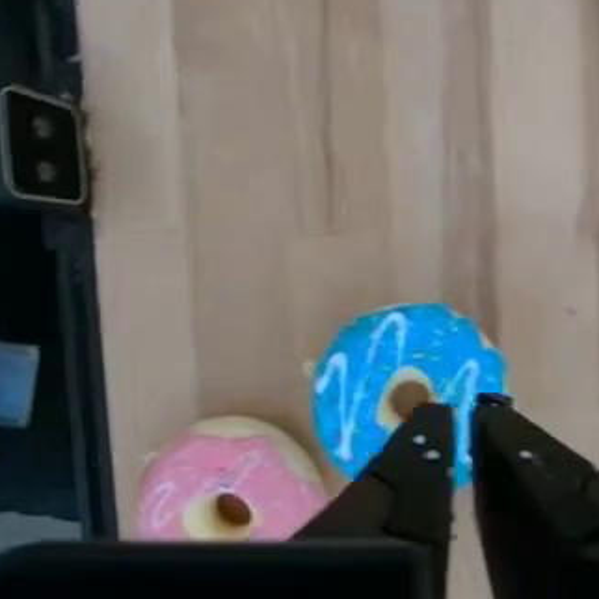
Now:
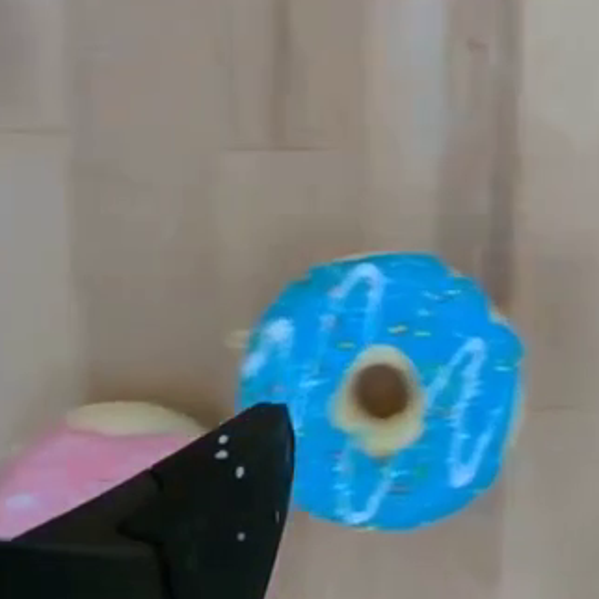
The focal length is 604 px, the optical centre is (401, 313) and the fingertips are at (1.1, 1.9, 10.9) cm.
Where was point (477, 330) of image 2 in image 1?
[473, 353]
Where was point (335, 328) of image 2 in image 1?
[376, 358]
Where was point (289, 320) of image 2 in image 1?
[344, 354]
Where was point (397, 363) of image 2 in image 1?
[419, 379]
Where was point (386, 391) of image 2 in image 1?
[412, 399]
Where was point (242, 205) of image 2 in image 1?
[306, 274]
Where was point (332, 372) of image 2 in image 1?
[375, 388]
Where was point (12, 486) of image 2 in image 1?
[159, 478]
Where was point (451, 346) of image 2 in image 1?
[455, 366]
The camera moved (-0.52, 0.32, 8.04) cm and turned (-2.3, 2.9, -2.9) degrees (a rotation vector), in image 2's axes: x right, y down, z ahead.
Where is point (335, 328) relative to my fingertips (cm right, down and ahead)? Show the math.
Same point in image 1: (376, 358)
Lens distortion: small
Without the rotation = (376, 358) rotated by (2.3, -2.9, 2.9) degrees = (344, 332)
Shift in x = 344 − 335 = 9 px, too small to triangulate
Estimated depth ≈ 16.4 cm
Right of the camera = (x − centre x) × depth ÷ focal length = (335 − 401) × 16.4 ÷ 604 = -1.8 cm
Down from the camera = (y − centre y) × depth ÷ focal length = (328 − 313) × 16.4 ÷ 604 = 0.4 cm
From the fingertips = (right, down, depth) − fingertips = (-1.8, 0.4, 16.4) − (1.1, 1.9, 10.9) = (-2.9, -1.5, 5.5) cm
If I closed now, would that point be between the fingertips? no
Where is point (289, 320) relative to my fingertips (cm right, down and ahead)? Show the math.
Same point in image 1: (344, 354)
Lens distortion: small
Without the rotation = (344, 354) rotated by (2.3, -2.9, 2.9) degrees = (312, 326)
Shift in x = 312 − 289 = 23 px
Pixels from centre = 312 − 401 = -89 px
Depth = (focal length × move right − pixels from centre × move ahead) ÷ shift = (604 × (-0.52) − (-89) × 8.04) ÷ 23 = (-314.08 − (-715.56)) ÷ 23 = 401.48 ÷ 23 = 17.5 cm
Right of the camera = (x − centre x) × depth ÷ focal length = (289 − 401) × 17.5 ÷ 604 = -3.2 cm
Down from the camera = (y − centre y) × depth ÷ focal length = (320 − 313) × 17.5 ÷ 604 = 0.2 cm
From the fingertips = (right, down, depth) − fingertips = (-3.2, 0.2, 17.5) − (1.1, 1.9, 10.9) = (-4.3, -1.7, 6.6) cm
If I closed now, would that point be between the fingertips? no
